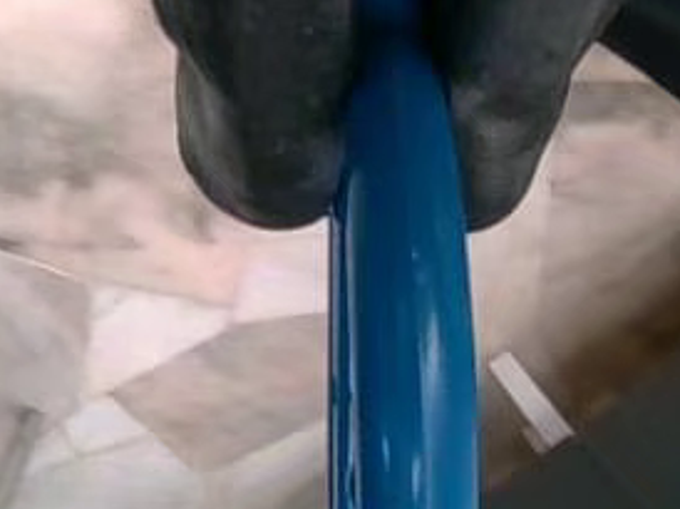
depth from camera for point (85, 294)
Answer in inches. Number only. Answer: 42.5
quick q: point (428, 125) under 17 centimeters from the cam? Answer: yes
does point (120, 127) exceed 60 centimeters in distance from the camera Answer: yes
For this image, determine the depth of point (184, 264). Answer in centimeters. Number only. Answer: 112.3
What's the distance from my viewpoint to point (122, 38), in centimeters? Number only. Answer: 91.1
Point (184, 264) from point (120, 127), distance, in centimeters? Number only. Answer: 20.8
